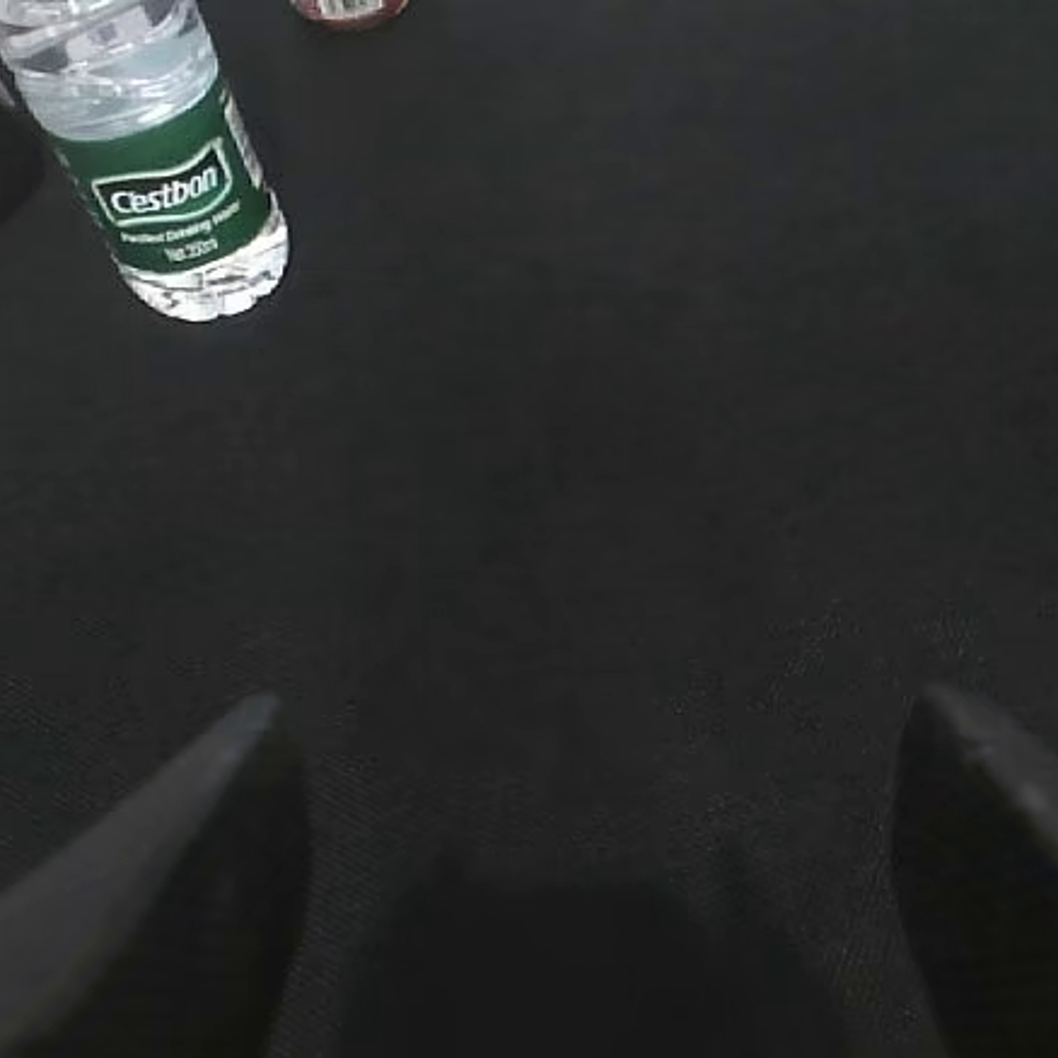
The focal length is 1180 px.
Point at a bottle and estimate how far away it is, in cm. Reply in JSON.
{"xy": [119, 78], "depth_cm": 33.8}
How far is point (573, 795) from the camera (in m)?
0.30
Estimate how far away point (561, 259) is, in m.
0.41
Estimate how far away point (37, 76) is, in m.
0.34
